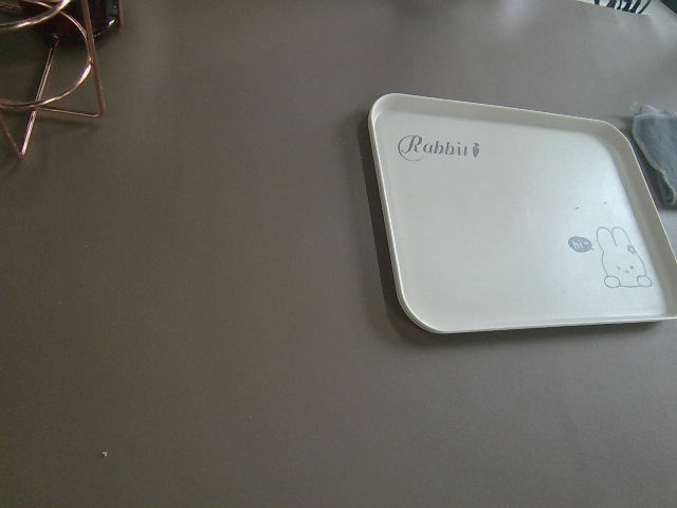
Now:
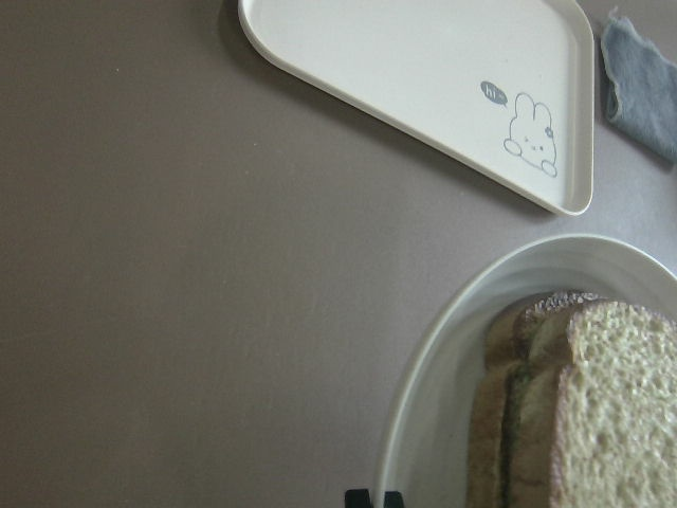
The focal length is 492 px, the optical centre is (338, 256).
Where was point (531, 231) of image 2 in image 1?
[654, 345]
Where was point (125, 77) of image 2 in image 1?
[361, 402]
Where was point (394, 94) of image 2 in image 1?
[517, 295]
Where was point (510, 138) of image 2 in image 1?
[607, 274]
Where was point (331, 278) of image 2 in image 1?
[544, 476]
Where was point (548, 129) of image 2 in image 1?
[629, 246]
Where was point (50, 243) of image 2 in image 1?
out of view
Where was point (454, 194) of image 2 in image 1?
[590, 350]
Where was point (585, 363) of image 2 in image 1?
out of view
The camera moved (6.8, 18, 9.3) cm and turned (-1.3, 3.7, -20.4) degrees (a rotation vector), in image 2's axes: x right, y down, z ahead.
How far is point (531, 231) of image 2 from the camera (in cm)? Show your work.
Same point in image 1: (654, 345)
Lens distortion: small
With the camera's turn undone = (654, 345) rotated by (1.3, -3.7, 20.4) degrees = (564, 425)
Parallax in y = 425 - 231 = 194 px
Pixels from centre = 425 - 256 = 169 px
Depth = (focal length · move down - pixels from centre · move ahead) / parallax = (492 · 18 - 169 · 9.3) / 194 = (8856 - 1571.7) / 194 = 7284.3 / 194 = 37.5 cm
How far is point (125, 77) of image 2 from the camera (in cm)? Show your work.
Same point in image 1: (361, 402)
Lens distortion: small
With the camera's turn undone = (361, 402) rotated by (1.3, -3.7, 20.4) degrees = (280, 384)
Parallax in y = 384 - 77 = 307 px
Pixels from centre = 384 - 256 = 128 px
Depth = (focal length · move down - pixels from centre · move ahead) / parallax = (492 · 18 - 128 · 9.3) / 307 = (8856 - 1190.4) / 307 = 7665.6 / 307 = 25.0 cm
